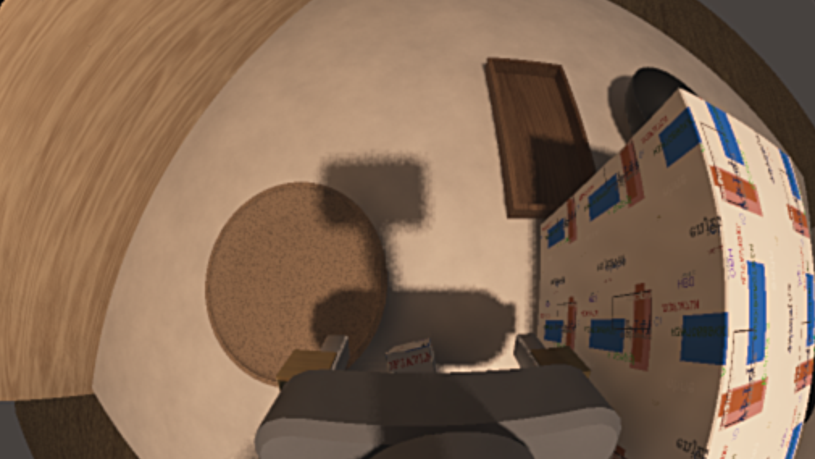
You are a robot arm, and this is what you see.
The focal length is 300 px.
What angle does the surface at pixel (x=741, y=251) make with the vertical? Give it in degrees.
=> Around 90 deg
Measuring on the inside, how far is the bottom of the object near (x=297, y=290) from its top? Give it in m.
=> Around 0.01 metres
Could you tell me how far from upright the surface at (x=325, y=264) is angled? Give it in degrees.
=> Around 90 deg
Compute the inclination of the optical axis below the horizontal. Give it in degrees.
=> Around 73 deg
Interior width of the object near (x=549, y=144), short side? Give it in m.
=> Around 0.07 metres
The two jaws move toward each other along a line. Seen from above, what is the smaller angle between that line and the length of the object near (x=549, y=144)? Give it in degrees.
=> Around 90 deg
